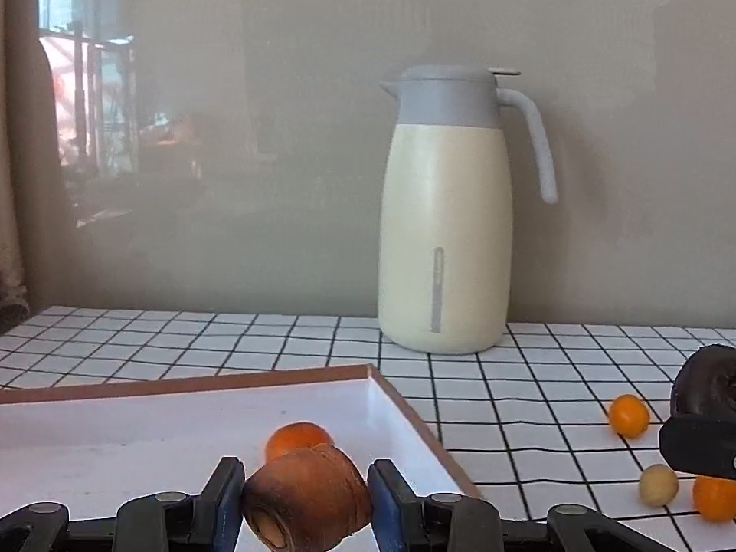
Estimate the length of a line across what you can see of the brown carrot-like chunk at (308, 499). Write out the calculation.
True size ≈ 2.9 cm
Endpoints: (256, 534), (355, 468)
Size in the image = √((355 − 256)² + (534 − 468)²) = 119 px
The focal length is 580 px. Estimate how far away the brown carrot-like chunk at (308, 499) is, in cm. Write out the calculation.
Depth = focal length × true size / size in the image = 580 × 2.9 / 119 = 14.1 cm
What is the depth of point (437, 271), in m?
0.52
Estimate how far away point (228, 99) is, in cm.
63.4
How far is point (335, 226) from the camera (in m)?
0.66
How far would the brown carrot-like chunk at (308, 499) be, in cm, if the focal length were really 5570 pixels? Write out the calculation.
Depth = focal length × true size / size in the image = 5570 × 2.9 / 119 = 135.7 cm
